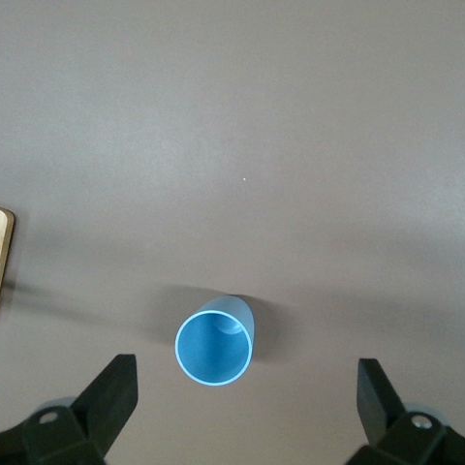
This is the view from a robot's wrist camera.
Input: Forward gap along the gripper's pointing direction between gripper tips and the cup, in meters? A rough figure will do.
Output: 0.30
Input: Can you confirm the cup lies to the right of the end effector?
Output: no
